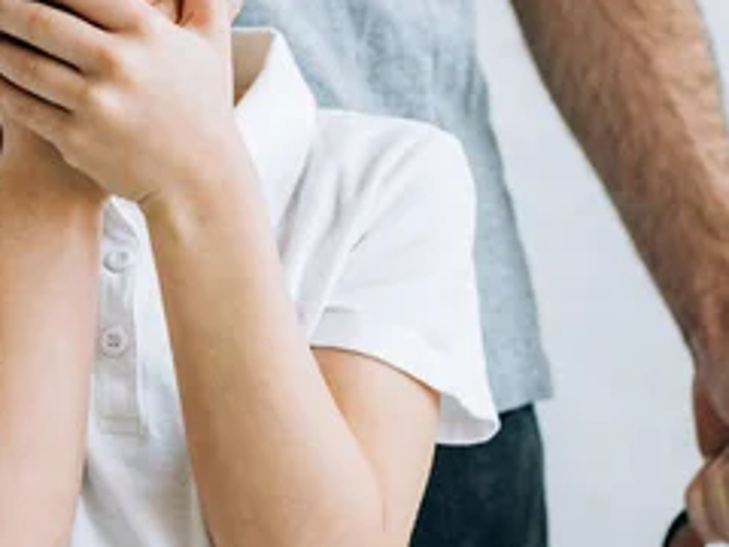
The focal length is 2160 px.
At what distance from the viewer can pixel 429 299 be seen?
3.31 ft

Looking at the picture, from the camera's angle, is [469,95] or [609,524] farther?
[609,524]

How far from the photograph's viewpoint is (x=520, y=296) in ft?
4.45

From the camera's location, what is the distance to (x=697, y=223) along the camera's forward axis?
1318 millimetres

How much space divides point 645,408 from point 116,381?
94.4 inches

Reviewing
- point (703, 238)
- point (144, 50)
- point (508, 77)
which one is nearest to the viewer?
point (144, 50)

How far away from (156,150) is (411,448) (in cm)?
19

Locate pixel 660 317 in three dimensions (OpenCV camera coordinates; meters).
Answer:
(0.44, 0.07, 3.30)

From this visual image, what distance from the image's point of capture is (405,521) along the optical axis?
38.0 inches

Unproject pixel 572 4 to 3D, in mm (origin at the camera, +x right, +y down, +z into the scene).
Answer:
(131, -169, 1367)

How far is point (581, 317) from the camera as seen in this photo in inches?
129

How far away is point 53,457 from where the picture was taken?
904 mm

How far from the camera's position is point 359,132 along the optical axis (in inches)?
41.6

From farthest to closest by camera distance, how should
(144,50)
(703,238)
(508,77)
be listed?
(508,77) > (703,238) > (144,50)

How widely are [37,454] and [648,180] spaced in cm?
55

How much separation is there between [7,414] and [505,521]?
55 centimetres

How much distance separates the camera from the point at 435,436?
105 centimetres

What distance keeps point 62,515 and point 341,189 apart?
22 cm

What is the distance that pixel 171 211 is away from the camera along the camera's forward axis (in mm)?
907

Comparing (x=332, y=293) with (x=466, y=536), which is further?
(x=466, y=536)

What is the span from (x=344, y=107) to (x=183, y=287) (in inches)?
14.2

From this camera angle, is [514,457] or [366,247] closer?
[366,247]

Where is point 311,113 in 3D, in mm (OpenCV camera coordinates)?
(-26, -78, 1057)
